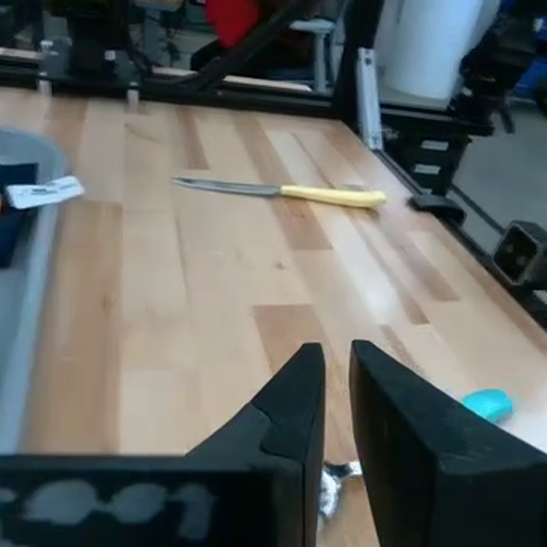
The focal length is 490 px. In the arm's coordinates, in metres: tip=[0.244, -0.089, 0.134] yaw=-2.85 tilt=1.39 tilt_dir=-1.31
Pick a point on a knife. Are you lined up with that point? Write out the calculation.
Knife: at (351, 198)
Spot straight below the gripper: below the image
Offset right in the image ≈ 0.066 m
Offset up in the image ≈ 0.397 m
Image right, in the arm's axes = (cos(yaw), sin(yaw)) = (cos(-2.85), sin(-2.85)) = (-0.958, -0.287)
Image up, in the arm's axes = (-sin(yaw), cos(yaw)) = (0.287, -0.958)
Move = offset right × image right + offset up × image up = 0.066 × (-0.958, -0.287) + 0.397 × (0.287, -0.958) = (0.051, -0.399) m
Target = tip + move = (0.244, -0.089) + (0.051, -0.399) = (0.295, -0.488) m
Distance to move = √(0.051² + (-0.399)²) = 0.402 m
Lined up (within 0.02 m)? 0.402 ≥ 0.02, so no
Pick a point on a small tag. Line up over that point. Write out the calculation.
Small tag: at (28, 196)
Spot straight below the gripper: below the image
Offset right in the image ≈ -0.195 m
Offset up in the image ≈ 0.256 m
Image right, in the arm's axes = (cos(yaw), sin(yaw)) = (cos(-2.85), sin(-2.85)) = (-0.958, -0.287)
Image up, in the arm's axes = (-sin(yaw), cos(yaw)) = (0.287, -0.958)
Move = offset right × image right + offset up × image up = -0.195 × (-0.958, -0.287) + 0.256 × (0.287, -0.958) = (0.260, -0.189) m
Target = tip + move = (0.244, -0.089) + (0.260, -0.189) = (0.504, -0.278) m
Distance to move = √(0.260² + (-0.189)²) = 0.321 m
Already lined up (within 0.02 m)? 0.321 ≥ 0.02, so no
